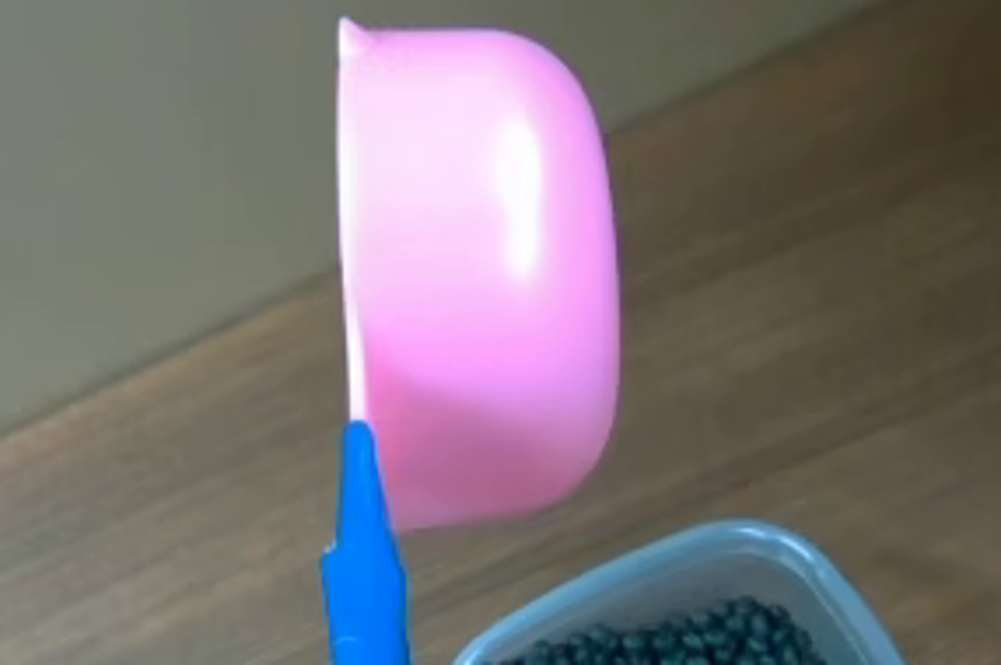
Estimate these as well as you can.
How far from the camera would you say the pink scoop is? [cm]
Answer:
13.4
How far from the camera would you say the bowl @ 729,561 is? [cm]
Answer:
43.3
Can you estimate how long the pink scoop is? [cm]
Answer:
6.1
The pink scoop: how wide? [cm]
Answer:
3.3
